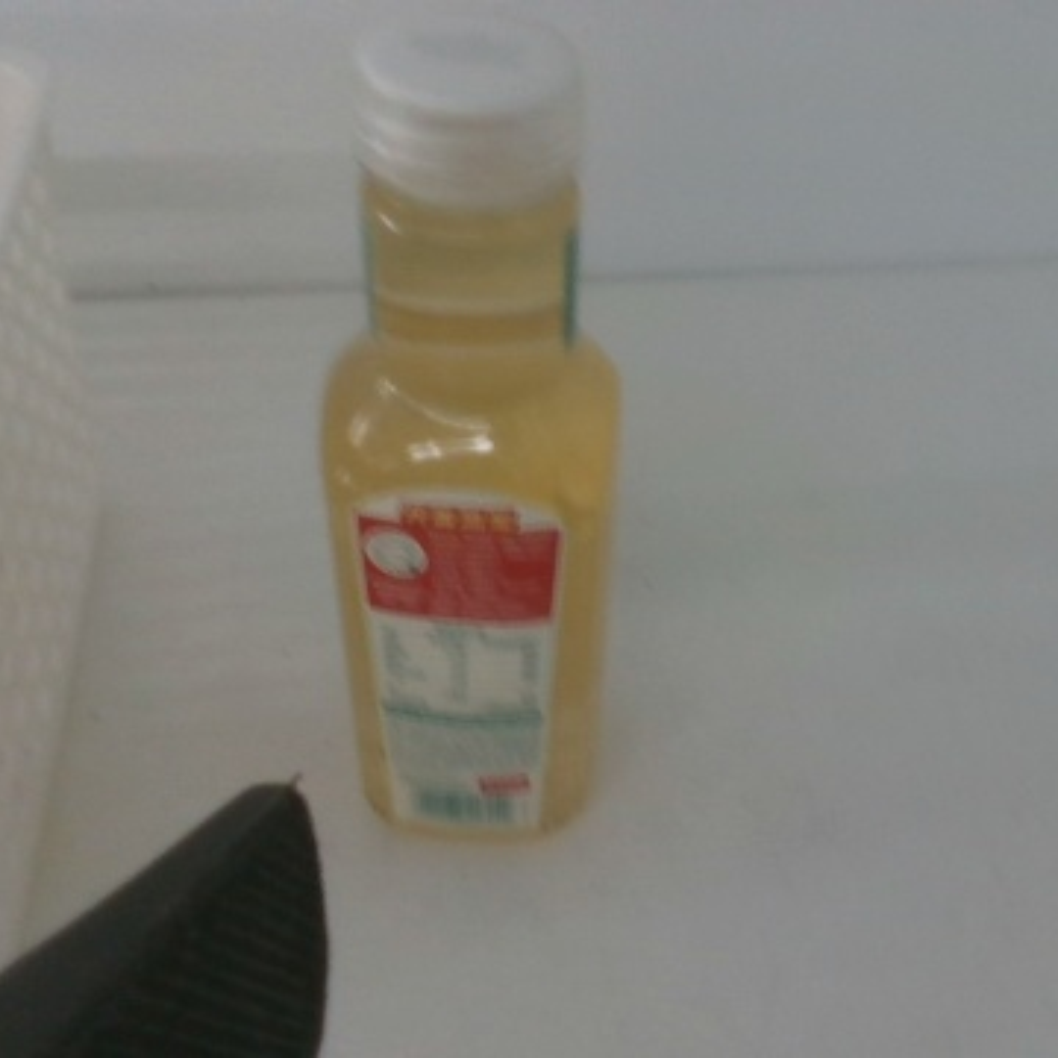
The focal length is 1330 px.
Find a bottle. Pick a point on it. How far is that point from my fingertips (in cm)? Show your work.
Where the fingertips would meet: at (725, 876), depth ≈ 11.9 cm
Bottle: at (468, 398), depth ≈ 25.0 cm
Forward = object depth − fingertip depth = 25.0 − 11.9 = 13.1 cm
Right of the fingertips ≈ -4.4 cm
Down from the fingertips ≈ -5.6 cm
Total distance = √(forward² + right² + down²) = √(13.1² + (-4.4)² + (-5.6)²) = 14.9 cm
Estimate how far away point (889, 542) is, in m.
0.445
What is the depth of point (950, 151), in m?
0.534
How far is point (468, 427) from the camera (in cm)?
25.1
